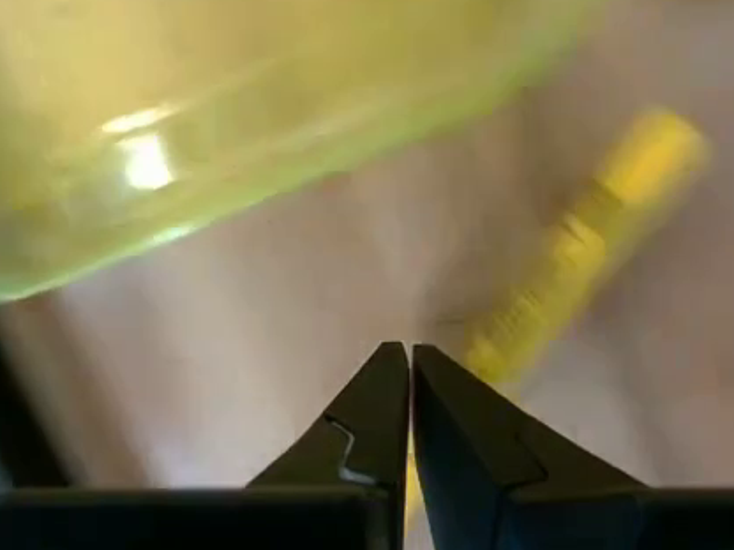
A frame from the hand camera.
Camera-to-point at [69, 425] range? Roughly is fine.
0.14 m

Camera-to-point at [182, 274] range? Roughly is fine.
0.12 m

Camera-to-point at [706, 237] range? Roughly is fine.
0.10 m

